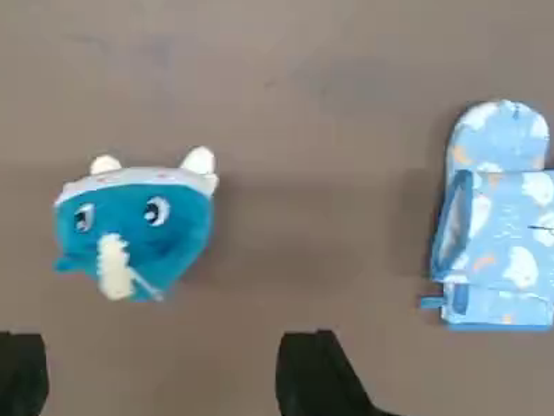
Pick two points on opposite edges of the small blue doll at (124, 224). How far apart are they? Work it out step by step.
True size ≈ 13.4 cm
Edge pixels: (56, 224), (211, 224)
Size in the image = 211 - 56 = 155 px
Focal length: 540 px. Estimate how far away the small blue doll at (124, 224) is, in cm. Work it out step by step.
Distance from the camera = focal length * true size / size in the image = 540 * 13.4 / 155 = 46.7 cm
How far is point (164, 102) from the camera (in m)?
0.597
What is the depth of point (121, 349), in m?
0.646
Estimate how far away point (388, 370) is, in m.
0.650
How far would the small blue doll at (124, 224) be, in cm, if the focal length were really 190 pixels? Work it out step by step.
Distance from the camera = focal length * true size / size in the image = 190 * 13.4 / 155 = 16.4 cm
